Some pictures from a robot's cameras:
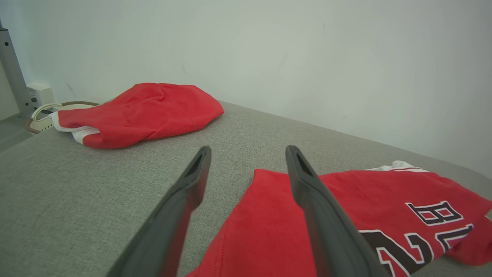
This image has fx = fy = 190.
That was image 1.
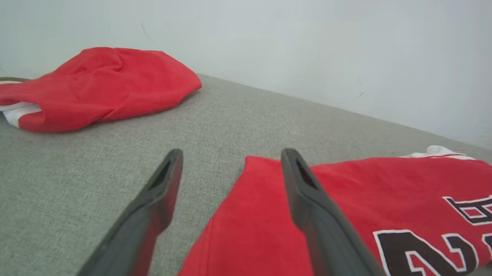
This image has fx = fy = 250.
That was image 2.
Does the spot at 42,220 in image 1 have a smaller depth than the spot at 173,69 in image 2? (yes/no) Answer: Yes
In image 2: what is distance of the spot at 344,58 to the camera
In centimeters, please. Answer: 59.4 centimeters
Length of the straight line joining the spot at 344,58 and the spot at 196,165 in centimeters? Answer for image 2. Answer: 49.9 centimeters
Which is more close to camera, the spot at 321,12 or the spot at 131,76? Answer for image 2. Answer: The spot at 131,76
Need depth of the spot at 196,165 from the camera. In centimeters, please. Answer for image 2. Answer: 23.7 centimeters
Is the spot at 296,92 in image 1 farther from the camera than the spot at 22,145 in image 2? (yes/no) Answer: Yes
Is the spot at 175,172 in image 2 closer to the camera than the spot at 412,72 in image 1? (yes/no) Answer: Yes
